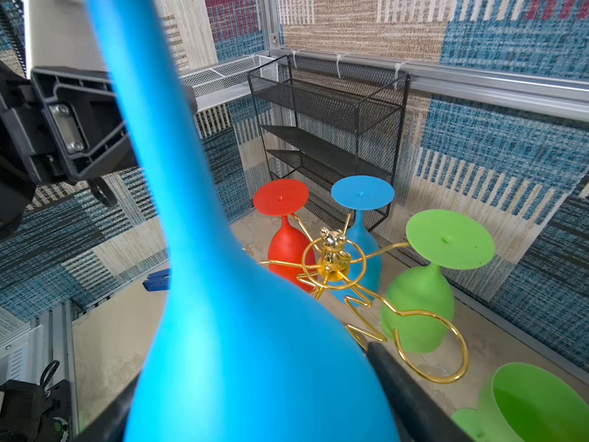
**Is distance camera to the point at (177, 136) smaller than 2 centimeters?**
no

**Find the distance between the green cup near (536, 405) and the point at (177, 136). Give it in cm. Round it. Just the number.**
46

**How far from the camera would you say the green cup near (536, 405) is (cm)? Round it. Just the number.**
32

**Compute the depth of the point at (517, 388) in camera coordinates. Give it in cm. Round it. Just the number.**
33

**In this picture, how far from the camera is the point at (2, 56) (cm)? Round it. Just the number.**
37

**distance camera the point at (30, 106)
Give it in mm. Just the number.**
146

